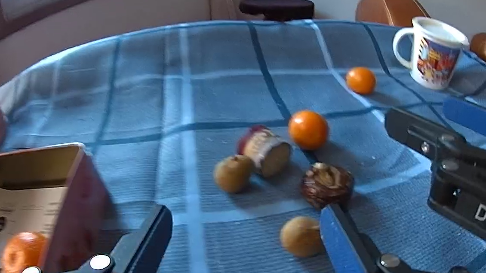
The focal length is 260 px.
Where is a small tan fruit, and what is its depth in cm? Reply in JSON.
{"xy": [232, 171], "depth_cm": 18.5}
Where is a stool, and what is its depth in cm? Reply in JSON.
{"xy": [275, 8], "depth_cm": 177.5}
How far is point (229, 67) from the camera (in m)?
0.34
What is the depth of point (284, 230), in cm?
14.9
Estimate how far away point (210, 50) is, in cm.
34.8
